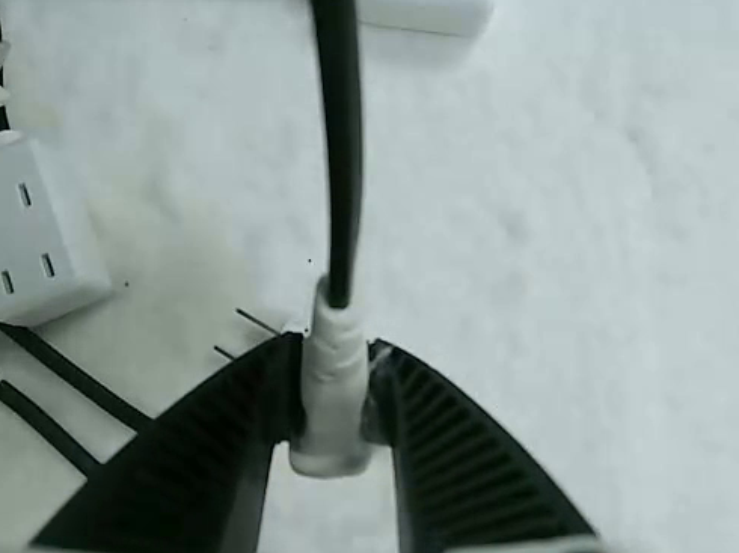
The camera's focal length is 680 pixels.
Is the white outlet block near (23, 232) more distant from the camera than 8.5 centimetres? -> Yep
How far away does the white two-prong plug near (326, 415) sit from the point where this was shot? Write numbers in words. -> Twelve centimetres
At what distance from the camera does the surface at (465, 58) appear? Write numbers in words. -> Twenty-one centimetres
